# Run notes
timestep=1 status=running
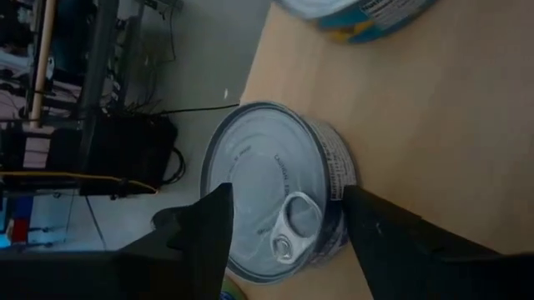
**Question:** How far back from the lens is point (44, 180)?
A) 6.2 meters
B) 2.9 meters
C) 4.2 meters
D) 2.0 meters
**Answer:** D) 2.0 meters

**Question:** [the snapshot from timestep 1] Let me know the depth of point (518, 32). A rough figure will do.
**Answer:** 0.1 meters

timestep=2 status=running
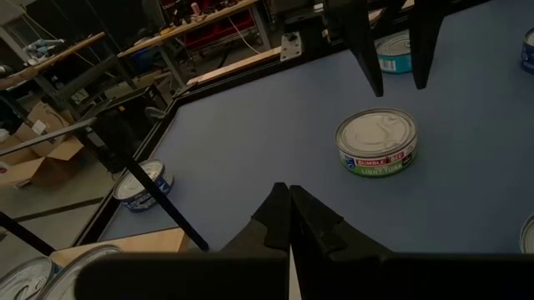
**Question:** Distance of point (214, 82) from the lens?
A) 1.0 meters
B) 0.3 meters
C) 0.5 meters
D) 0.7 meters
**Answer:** D) 0.7 meters

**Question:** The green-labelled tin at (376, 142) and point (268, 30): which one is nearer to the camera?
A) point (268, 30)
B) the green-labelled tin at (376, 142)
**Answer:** B) the green-labelled tin at (376, 142)

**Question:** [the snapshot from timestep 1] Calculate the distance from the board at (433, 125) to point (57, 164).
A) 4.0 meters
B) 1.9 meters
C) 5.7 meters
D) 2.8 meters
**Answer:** D) 2.8 meters

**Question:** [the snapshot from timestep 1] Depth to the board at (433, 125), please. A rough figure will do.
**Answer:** 0.1 meters

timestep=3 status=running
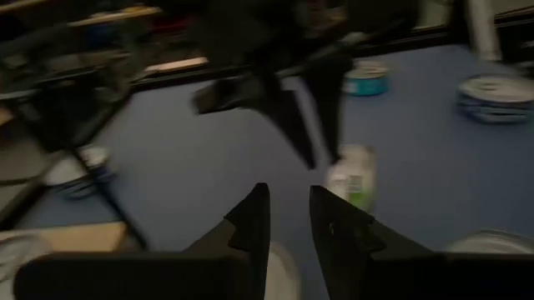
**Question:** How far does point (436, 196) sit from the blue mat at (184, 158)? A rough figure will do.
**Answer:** 0.3 meters

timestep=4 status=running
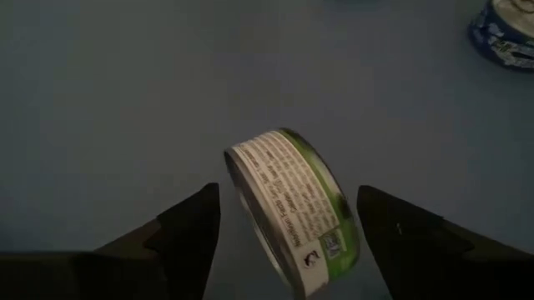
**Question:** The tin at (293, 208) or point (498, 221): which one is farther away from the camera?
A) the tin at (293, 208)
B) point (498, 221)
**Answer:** B) point (498, 221)

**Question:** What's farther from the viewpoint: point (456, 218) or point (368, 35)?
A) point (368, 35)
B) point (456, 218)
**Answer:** A) point (368, 35)

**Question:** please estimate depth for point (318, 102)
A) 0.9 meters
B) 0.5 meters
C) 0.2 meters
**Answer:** C) 0.2 meters

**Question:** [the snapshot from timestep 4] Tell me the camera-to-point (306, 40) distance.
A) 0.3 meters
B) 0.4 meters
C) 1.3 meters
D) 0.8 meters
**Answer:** A) 0.3 meters

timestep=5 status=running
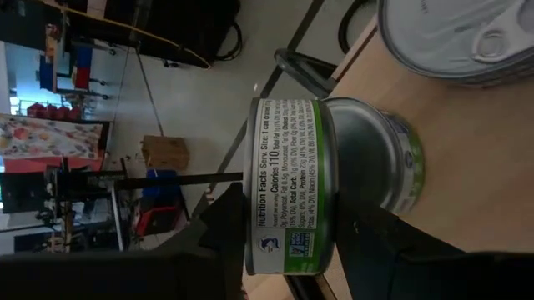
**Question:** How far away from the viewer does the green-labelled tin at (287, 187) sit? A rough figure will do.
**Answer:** 0.1 meters

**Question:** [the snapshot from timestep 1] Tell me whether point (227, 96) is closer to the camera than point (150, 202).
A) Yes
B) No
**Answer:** A) Yes

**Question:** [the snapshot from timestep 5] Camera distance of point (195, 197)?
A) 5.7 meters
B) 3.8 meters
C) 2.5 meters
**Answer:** C) 2.5 meters

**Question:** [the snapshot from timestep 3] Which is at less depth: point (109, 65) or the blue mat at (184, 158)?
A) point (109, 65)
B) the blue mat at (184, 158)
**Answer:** B) the blue mat at (184, 158)

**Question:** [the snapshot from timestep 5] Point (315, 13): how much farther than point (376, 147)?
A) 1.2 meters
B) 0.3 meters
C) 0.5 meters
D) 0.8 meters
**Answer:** A) 1.2 meters

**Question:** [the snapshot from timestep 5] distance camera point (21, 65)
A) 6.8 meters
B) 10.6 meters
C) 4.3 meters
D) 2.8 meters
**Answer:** C) 4.3 meters

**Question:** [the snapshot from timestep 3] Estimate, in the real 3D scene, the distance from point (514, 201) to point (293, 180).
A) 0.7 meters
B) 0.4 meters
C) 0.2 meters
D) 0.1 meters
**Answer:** C) 0.2 meters

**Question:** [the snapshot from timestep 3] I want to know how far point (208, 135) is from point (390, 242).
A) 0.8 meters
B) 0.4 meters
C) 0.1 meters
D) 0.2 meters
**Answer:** B) 0.4 meters

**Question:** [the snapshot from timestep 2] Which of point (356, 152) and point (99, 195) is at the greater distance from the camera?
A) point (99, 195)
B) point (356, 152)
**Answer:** A) point (99, 195)

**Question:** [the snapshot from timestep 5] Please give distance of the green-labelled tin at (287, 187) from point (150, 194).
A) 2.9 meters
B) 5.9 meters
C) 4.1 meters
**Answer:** A) 2.9 meters

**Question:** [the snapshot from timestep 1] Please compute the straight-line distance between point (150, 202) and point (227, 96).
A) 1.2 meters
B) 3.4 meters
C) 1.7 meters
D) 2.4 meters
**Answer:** A) 1.2 meters

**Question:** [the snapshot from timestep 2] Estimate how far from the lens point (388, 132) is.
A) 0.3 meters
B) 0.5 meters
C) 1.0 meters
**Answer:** A) 0.3 meters

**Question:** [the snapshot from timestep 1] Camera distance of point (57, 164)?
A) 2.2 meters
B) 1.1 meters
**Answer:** A) 2.2 meters

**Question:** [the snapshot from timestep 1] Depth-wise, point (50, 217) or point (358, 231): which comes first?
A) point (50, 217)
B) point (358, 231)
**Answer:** B) point (358, 231)

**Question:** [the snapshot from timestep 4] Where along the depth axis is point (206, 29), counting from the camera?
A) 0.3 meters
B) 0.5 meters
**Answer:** A) 0.3 meters

